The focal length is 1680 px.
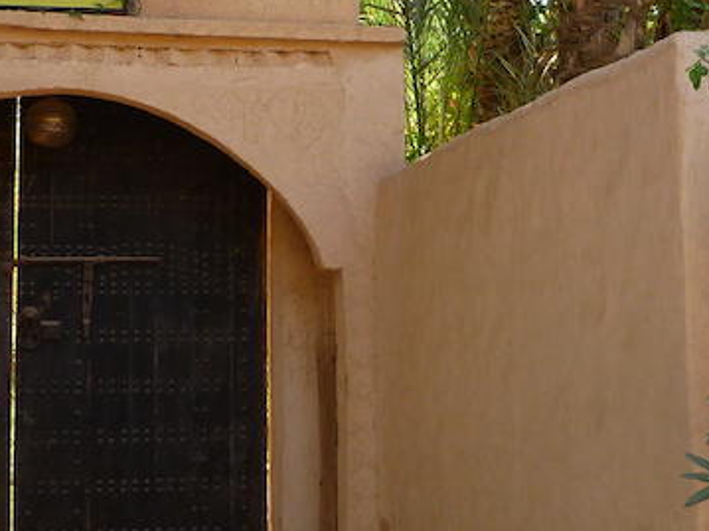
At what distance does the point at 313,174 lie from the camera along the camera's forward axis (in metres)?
8.14

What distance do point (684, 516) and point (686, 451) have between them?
190mm

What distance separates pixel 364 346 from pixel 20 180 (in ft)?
6.71

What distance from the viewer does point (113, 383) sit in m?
8.69

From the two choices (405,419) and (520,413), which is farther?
(405,419)

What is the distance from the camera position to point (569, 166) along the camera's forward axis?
583 cm

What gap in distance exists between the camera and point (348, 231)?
26.7 ft

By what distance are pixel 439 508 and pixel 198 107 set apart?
2.28 meters

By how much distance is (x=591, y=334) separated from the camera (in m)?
5.63

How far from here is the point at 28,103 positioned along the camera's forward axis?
28.2 ft

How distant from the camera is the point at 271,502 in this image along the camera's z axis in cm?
873

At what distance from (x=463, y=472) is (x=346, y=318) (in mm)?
1431

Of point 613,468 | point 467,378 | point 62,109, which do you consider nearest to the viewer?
point 613,468

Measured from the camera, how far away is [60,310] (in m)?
8.67

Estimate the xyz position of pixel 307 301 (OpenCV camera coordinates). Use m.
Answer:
(-0.25, 0.18, 8.74)

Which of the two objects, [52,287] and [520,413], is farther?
[52,287]

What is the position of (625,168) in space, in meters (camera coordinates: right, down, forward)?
(0.87, -0.31, 5.35)

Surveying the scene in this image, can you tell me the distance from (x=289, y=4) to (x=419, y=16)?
2656mm

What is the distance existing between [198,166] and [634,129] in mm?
3997

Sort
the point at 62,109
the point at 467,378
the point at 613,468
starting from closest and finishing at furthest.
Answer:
the point at 613,468, the point at 467,378, the point at 62,109

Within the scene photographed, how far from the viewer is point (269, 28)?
26.5 ft

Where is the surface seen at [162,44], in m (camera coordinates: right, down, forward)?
(-0.92, -1.06, 8.06)

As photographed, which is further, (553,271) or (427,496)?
(427,496)
